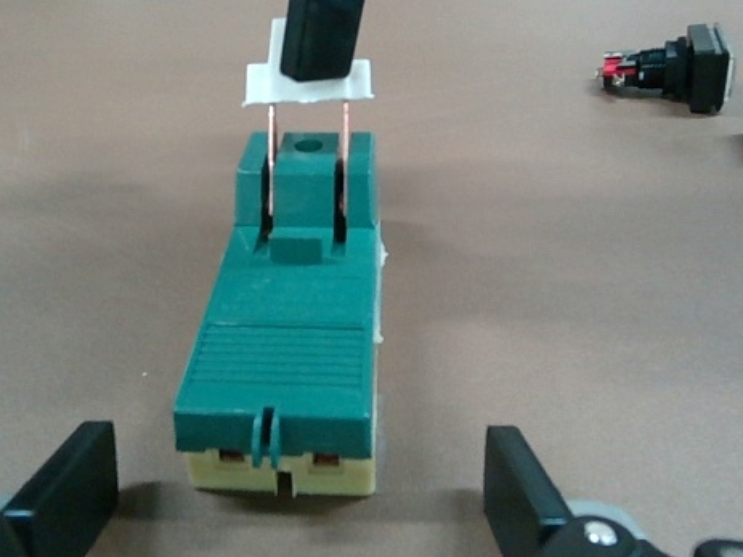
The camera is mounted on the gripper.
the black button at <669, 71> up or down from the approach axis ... up
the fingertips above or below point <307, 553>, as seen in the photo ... above
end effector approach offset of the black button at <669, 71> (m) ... 0.178
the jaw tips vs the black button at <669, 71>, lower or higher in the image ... lower
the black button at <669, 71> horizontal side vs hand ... right
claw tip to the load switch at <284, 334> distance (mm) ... 38
